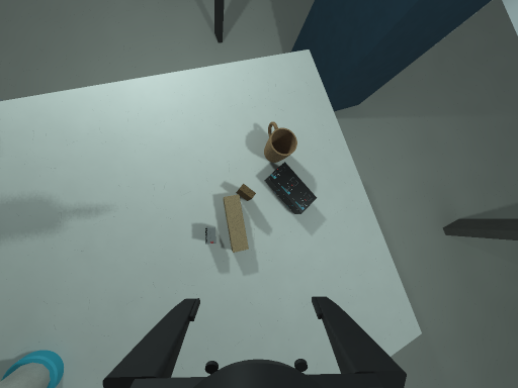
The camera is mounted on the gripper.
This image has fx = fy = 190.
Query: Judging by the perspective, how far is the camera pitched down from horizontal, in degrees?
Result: 75 deg
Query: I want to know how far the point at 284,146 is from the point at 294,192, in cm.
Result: 14.0 cm
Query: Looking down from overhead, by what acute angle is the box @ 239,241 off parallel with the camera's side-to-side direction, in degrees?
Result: 79 deg
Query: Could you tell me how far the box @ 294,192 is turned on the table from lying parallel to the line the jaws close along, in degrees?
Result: 47 deg
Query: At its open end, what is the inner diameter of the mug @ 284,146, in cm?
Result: 6.5 cm
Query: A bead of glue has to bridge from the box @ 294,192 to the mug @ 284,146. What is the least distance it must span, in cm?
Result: 0.8 cm
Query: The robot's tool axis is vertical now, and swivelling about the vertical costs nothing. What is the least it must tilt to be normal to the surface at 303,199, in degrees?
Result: 0 deg
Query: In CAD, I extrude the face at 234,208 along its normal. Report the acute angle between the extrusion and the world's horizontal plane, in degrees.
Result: 90 deg
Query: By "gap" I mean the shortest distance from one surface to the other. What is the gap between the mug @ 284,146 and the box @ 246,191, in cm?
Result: 11.0 cm
